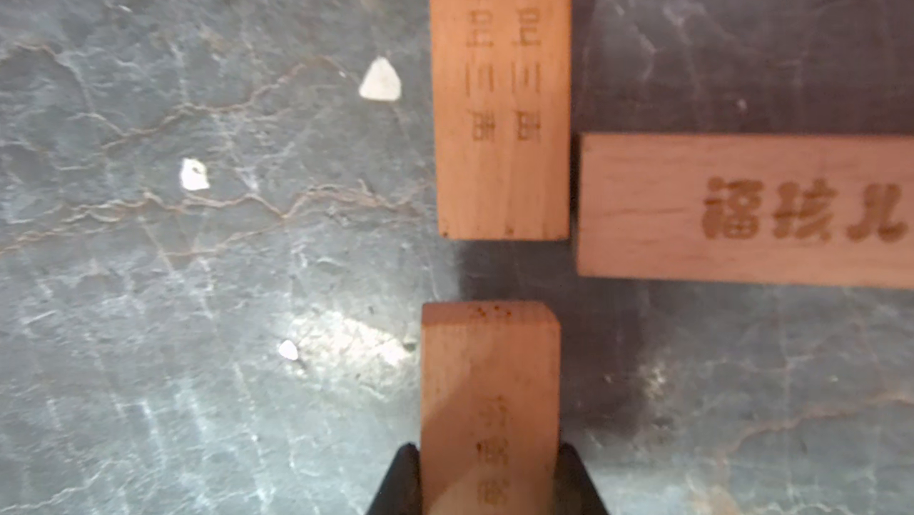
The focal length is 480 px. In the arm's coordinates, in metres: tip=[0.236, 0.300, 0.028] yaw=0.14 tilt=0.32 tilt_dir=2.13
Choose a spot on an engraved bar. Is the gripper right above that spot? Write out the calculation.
Engraved bar: at (497, 6)
Where the gripper would land: (484, 478)
Error right in the picture ≈ 0.002 m
Error up in the picture ≈ 0.083 m
Picture right, in the arm's axes = (cos(yaw), sin(yaw)) = (cos(0.14), sin(0.14)) = (0.990, 0.140)
Picture up, in the arm's axes = (-sin(yaw), cos(yaw)) = (-0.140, 0.990)
Move = error right × picture right + error up × picture up = 0.002 × (0.990, 0.140) + 0.083 × (-0.140, 0.990) = (-0.010, 0.082) m
Target = tip + move = (0.236, 0.300) + (-0.010, 0.082) = (0.226, 0.382) m
Length of the move = √((-0.010)² + 0.082²) = 0.083 m
Lined up (within 0.02 m)? 0.083 ≥ 0.02, so no
